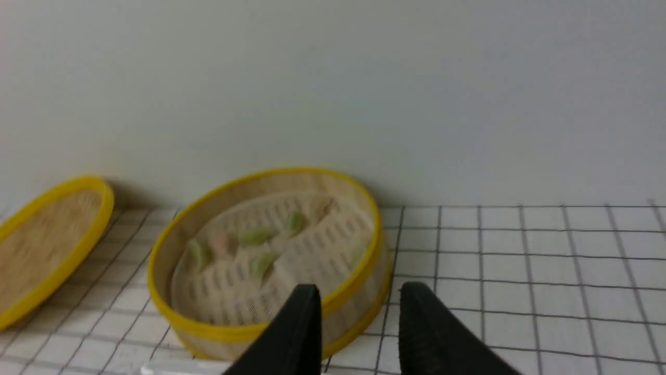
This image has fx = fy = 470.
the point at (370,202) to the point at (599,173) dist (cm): 25.7
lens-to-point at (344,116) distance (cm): 54.1
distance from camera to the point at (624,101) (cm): 47.1
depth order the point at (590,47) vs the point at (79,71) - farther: point at (79,71)
